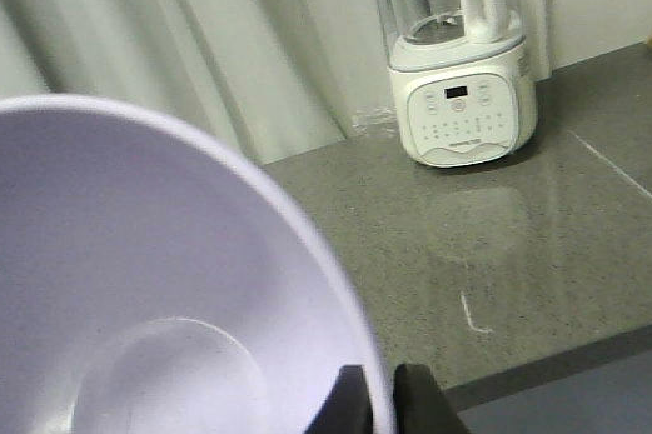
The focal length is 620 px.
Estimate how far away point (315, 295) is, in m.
0.147
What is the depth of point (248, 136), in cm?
108.9
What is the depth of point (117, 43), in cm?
96.6
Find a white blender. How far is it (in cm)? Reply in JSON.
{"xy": [454, 38], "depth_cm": 83.3}
